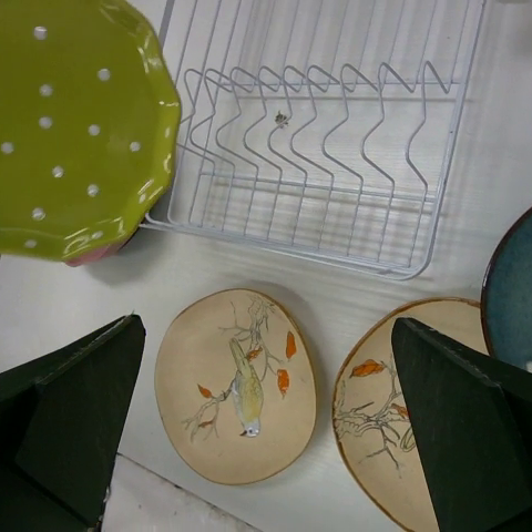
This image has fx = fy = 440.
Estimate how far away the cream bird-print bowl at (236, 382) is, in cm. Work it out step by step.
Actual size ≈ 19.5 cm
Opposite edges: (205, 298), (265, 478)
Size in the image = √((265 - 205)² + (478 - 298)²) = 190 px
Distance from the camera = focal length × actual size / size in the image = 440 × 19.5 / 190 = 45.2 cm
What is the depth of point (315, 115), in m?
0.475
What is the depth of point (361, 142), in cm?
44.6
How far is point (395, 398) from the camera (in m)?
0.394
